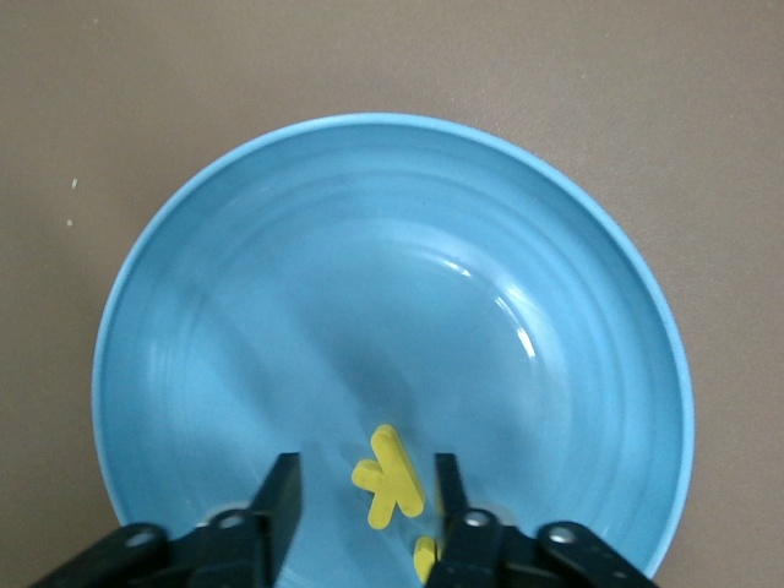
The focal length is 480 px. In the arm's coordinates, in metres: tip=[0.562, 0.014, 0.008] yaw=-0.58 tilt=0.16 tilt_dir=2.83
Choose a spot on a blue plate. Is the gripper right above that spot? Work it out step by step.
Blue plate: pixel (360, 272)
Where the gripper would land: (369, 469)
Error right in the image ≈ -0.002 m
Error up in the image ≈ 0.070 m
Image right, in the arm's axes = (cos(yaw), sin(yaw)) = (cos(-0.58), sin(-0.58)) = (0.836, -0.548)
Image up, in the arm's axes = (-sin(yaw), cos(yaw)) = (0.548, 0.836)
Move = error right × image right + error up × image up = -0.002 × (0.836, -0.548) + 0.070 × (0.548, 0.836) = (0.037, 0.060) m
Goal = tip + move = (0.562, 0.014) + (0.037, 0.060) = (0.599, 0.074) m
Distance to move = √(0.037² + 0.060²) = 0.070 m
Lined up (within 0.02 m)? 0.070 ≥ 0.02, so no
